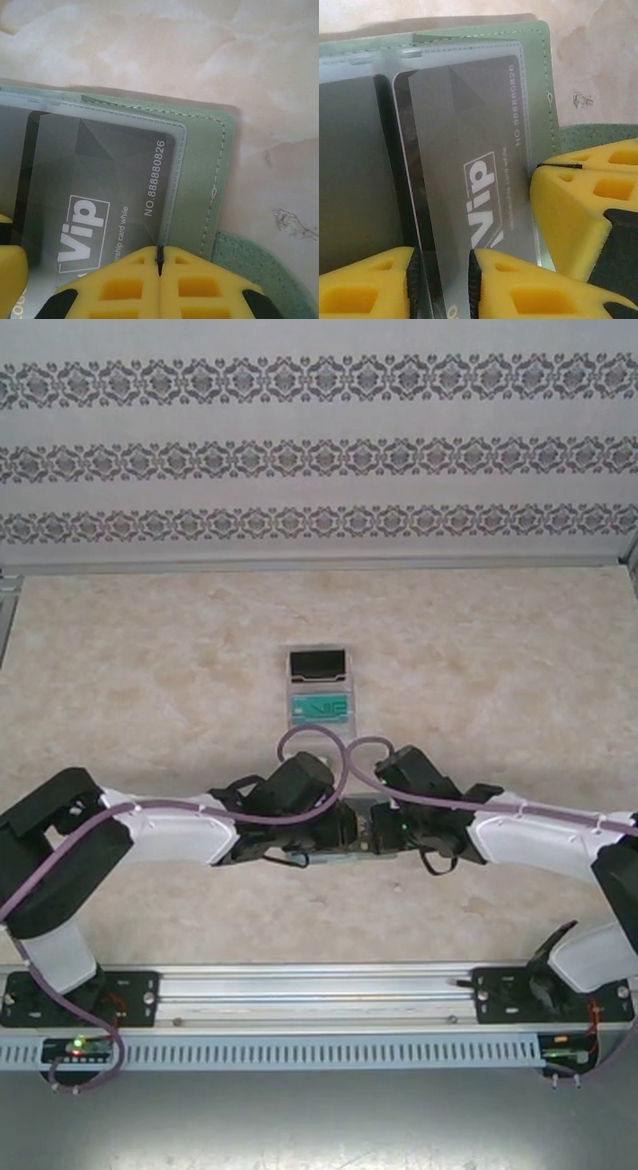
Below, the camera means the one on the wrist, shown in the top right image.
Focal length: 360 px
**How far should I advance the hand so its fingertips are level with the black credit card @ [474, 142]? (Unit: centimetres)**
Approximately 2.5 cm.

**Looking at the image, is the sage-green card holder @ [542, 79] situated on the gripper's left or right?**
It's right for the sage-green card holder @ [542, 79].

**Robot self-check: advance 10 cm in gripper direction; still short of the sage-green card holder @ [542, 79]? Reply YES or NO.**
NO

